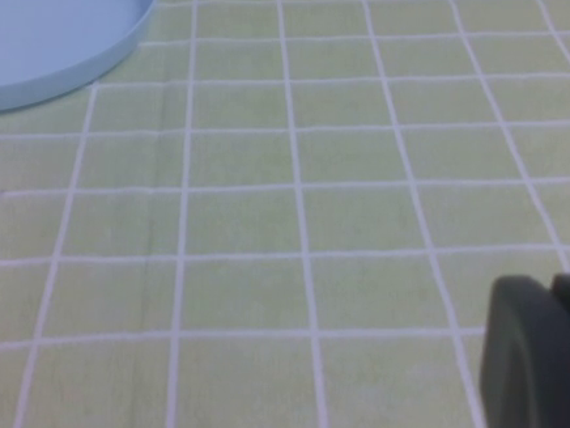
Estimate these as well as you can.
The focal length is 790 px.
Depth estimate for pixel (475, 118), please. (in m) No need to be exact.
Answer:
0.38
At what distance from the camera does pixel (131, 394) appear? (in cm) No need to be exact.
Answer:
26
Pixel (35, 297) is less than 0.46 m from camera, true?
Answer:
Yes.
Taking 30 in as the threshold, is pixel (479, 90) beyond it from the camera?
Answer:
No.
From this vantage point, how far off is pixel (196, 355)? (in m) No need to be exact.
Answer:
0.27
